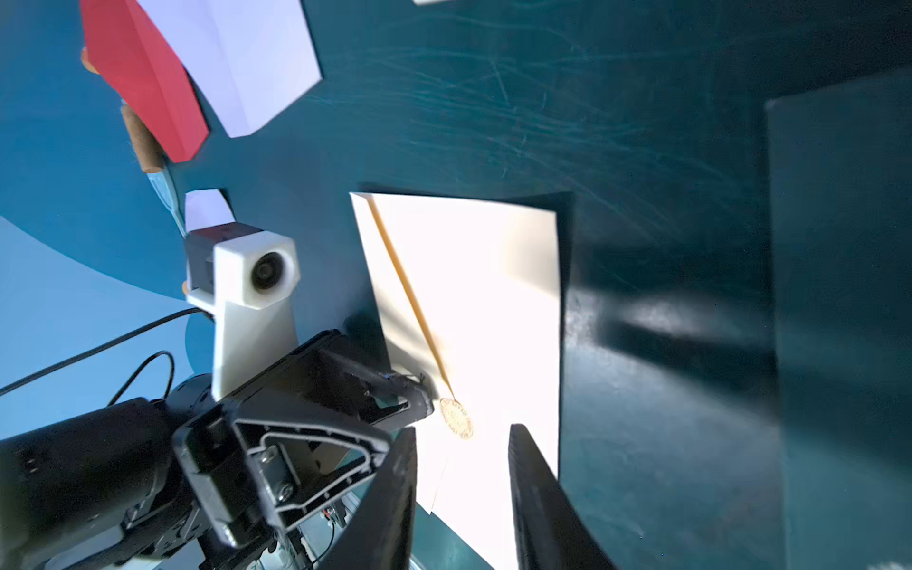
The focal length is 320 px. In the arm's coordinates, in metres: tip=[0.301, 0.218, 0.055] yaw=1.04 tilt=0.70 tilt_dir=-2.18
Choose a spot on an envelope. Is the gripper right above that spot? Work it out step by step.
Envelope: at (494, 297)
Going straight down, the gripper lands at: (531, 367)
Offset right in the picture ≈ -0.018 m
Offset up in the picture ≈ 0.023 m
Picture right, in the arm's axes = (cos(yaw), sin(yaw)) = (cos(1.04), sin(1.04)) = (0.506, 0.862)
Picture up, in the arm's axes = (-sin(yaw), cos(yaw)) = (-0.862, 0.506)
Move = offset right × picture right + offset up × picture up = -0.018 × (0.506, 0.862) + 0.023 × (-0.862, 0.506) = (-0.029, -0.004) m
Goal = tip + move = (0.301, 0.218) + (-0.029, -0.004) = (0.272, 0.214) m
Distance to move = √((-0.029)² + (-0.004)²) = 0.029 m
Lined up (within 0.02 m)? 0.029 ≥ 0.02, so no
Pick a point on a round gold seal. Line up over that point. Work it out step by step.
Round gold seal: at (456, 417)
Going straight down, the gripper lands at: (531, 367)
Offset right in the picture ≈ -0.041 m
Offset up in the picture ≈ -0.055 m
Picture right, in the arm's axes = (cos(yaw), sin(yaw)) = (cos(1.04), sin(1.04)) = (0.506, 0.862)
Picture up, in the arm's axes = (-sin(yaw), cos(yaw)) = (-0.862, 0.506)
Move = offset right × picture right + offset up × picture up = -0.041 × (0.506, 0.862) + (-0.055) × (-0.862, 0.506) = (0.027, -0.063) m
Goal = tip + move = (0.301, 0.218) + (0.027, -0.063) = (0.328, 0.155) m
Distance to move = √(0.027² + (-0.063)²) = 0.069 m
Lined up already (within 0.02 m)? 0.069 ≥ 0.02, so no
